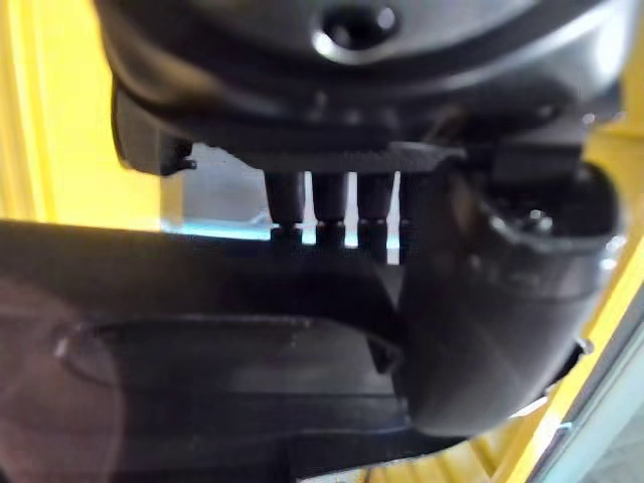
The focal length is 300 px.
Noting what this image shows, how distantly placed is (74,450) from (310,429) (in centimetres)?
6.5

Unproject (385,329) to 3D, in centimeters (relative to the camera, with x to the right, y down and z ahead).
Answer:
(1.3, 1.8, 7.7)

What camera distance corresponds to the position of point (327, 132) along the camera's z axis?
0.166 ft

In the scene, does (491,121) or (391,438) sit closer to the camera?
(491,121)

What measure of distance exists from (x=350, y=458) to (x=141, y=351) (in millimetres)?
64

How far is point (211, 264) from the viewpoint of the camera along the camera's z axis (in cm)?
8.6

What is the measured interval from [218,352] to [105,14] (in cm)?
7.1

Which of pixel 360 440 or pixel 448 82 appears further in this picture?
pixel 360 440

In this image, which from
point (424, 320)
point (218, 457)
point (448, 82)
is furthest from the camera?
point (218, 457)

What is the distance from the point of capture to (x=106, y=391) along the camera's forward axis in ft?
0.26

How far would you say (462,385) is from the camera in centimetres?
6.5

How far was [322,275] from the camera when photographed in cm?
8.8

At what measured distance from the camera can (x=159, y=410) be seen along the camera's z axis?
84mm

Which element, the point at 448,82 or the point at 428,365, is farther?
the point at 428,365

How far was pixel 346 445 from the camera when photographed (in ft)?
0.29

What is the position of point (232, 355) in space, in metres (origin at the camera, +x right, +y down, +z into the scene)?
(-0.027, 0.025, 0.081)

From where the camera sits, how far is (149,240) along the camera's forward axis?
8.8cm

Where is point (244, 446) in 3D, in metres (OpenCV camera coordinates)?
(-0.026, 0.053, 0.086)

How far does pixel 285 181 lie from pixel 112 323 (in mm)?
73

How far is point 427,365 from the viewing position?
0.07 metres

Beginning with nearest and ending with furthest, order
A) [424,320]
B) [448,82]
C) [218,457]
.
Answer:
[448,82]
[424,320]
[218,457]

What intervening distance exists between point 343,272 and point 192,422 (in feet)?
0.20

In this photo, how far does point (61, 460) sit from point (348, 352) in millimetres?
87
